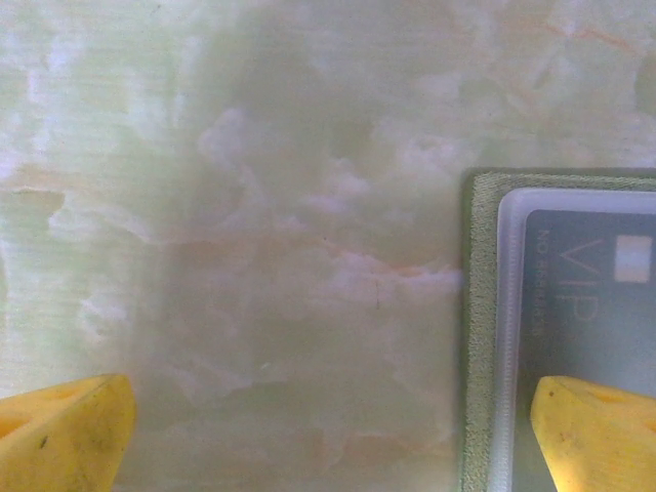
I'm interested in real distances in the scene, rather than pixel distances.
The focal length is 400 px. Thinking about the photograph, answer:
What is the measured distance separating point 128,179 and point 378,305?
0.07 m

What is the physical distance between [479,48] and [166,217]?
89 millimetres

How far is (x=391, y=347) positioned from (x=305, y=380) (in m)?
0.02

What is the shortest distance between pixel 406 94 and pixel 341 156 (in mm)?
22

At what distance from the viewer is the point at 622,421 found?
6.9 centimetres

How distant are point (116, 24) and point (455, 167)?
9.0 cm

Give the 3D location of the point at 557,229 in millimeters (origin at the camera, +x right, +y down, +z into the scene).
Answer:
(55, -4, 96)

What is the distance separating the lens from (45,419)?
0.226 ft

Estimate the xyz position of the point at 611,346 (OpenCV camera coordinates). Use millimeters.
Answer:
(68, 24, 96)

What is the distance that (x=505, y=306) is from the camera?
0.10 meters

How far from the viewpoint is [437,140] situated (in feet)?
0.33

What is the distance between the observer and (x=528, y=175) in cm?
10.1

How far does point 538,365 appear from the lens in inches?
3.85

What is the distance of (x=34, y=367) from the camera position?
0.10m

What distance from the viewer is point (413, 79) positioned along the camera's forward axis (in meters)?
0.10

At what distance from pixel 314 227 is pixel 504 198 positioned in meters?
0.05

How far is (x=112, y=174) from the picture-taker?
0.10 metres

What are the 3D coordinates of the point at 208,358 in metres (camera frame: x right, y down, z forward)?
(-0.029, 0.028, 0.098)
